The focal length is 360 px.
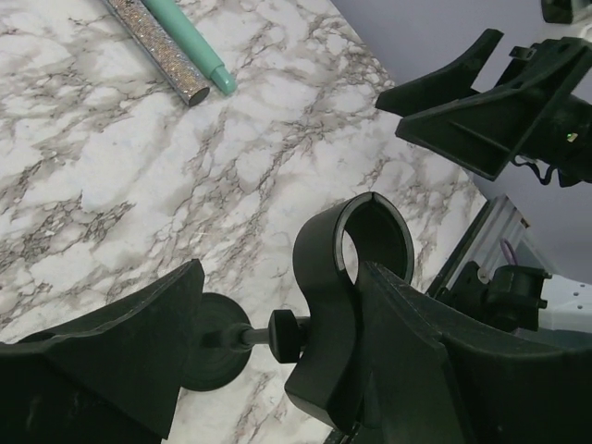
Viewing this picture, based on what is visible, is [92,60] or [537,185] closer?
[92,60]

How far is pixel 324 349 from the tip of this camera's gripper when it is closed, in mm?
37

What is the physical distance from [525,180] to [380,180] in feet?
1.087

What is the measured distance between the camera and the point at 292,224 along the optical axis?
524 mm

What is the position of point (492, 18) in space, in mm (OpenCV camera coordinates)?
(325, -347, 599)

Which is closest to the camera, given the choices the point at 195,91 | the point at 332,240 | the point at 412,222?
the point at 332,240

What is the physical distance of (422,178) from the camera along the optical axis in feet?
2.230

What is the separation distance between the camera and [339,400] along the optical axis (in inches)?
5.42

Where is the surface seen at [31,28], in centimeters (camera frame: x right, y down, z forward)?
(-32.7, -24.3, 44.1)

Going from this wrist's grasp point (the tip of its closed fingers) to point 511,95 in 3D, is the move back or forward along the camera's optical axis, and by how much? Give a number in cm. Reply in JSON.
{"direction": "forward", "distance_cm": 10.1}

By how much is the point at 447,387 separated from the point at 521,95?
251 millimetres

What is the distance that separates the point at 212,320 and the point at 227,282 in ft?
0.176

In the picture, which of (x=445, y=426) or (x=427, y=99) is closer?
(x=445, y=426)

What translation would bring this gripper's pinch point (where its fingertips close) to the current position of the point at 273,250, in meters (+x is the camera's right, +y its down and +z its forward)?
(-0.028, 0.014, 0.349)

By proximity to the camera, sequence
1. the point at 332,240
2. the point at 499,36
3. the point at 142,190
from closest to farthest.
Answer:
the point at 332,240
the point at 499,36
the point at 142,190

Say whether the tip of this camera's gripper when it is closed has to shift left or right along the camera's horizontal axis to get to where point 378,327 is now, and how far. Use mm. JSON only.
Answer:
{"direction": "right", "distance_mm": 33}

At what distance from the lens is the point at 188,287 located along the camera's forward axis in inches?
5.22

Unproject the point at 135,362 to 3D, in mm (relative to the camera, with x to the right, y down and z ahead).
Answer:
(-41, 34, 90)

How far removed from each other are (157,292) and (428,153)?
693mm

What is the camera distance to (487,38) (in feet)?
1.064

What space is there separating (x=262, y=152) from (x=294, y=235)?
13.3 centimetres

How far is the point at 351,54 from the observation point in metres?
0.693

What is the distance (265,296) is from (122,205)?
0.208 metres

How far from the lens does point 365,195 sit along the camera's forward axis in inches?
6.23

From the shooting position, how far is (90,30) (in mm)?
473

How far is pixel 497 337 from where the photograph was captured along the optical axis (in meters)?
0.072

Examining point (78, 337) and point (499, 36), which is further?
point (499, 36)
